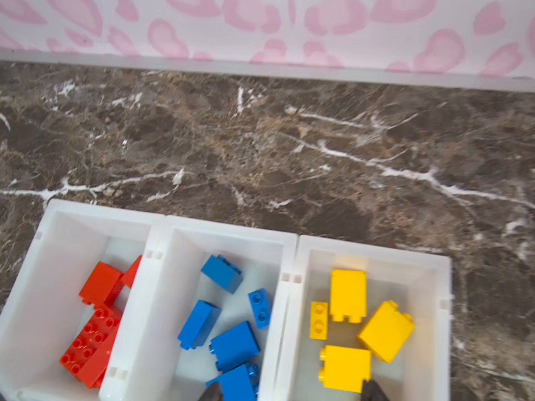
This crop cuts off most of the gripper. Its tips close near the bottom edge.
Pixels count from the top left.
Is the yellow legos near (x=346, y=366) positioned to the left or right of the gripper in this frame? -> For alignment with the yellow legos near (x=346, y=366), the direction of travel is right.
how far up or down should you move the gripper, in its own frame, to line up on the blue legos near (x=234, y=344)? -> The up/down offset of the blue legos near (x=234, y=344) from the tool axis, in the gripper's own frame, is 0.131 m down.
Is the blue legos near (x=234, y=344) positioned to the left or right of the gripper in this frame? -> For alignment with the blue legos near (x=234, y=344), the direction of travel is left.
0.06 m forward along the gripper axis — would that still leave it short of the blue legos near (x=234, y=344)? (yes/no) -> Yes
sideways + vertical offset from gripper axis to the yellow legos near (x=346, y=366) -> To line the gripper up with the yellow legos near (x=346, y=366) in its own frame, it should move 0.049 m to the right and 0.123 m down.
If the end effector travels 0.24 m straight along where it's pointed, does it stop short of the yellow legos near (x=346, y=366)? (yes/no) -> No
